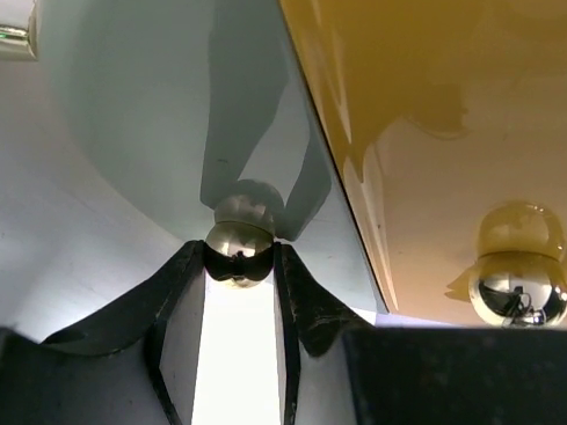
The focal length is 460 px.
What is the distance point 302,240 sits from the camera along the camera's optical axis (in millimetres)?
145

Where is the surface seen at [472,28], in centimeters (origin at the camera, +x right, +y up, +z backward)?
(2.7, 2.6, -6.6)

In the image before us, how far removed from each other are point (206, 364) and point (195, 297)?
151 millimetres

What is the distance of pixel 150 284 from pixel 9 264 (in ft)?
0.20

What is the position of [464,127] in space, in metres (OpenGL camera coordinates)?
(0.033, 0.016, -0.085)

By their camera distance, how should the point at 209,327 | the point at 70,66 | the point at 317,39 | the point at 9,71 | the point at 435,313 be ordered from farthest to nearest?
the point at 209,327 → the point at 435,313 → the point at 9,71 → the point at 70,66 → the point at 317,39

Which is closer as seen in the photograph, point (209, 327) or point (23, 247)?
point (23, 247)

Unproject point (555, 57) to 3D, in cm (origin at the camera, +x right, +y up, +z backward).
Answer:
(4.0, 2.3, -6.8)

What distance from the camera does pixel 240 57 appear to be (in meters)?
0.08

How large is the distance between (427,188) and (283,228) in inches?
1.92

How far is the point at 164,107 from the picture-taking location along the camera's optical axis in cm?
10.1

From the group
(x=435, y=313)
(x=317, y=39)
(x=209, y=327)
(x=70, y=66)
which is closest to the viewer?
(x=317, y=39)

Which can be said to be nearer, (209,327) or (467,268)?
(467,268)

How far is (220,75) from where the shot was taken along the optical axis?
0.287ft

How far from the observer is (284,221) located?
0.14 metres

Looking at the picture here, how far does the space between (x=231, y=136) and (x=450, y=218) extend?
5.7 centimetres

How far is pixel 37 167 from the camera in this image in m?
0.14

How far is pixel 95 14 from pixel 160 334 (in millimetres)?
59

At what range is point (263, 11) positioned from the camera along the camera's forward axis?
0.236 ft

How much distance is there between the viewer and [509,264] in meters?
0.12

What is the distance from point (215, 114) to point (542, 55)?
0.06 metres

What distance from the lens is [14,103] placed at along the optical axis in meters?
0.13

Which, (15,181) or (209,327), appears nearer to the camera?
(15,181)
